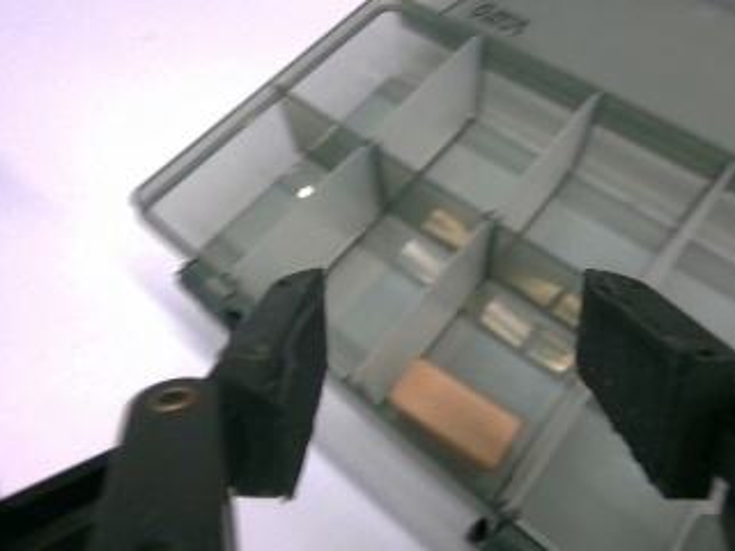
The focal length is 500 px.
Camera distance of pixel (729,517)? Use meters. Number only.
Answer:
0.060
Which is nearer to the camera, would you say: pixel (299,35) or the small tan block at (453,414)?
Answer:
small tan block at (453,414)
quick q: pixel (288,187) under 0.13 m from the cam?
Answer:
no
What is the depth value of pixel (619,366)? Use meters. Number only.
Answer:
0.081
